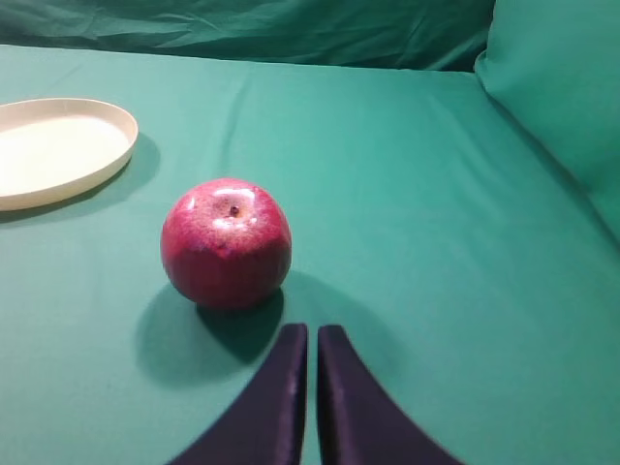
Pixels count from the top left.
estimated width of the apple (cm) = 8
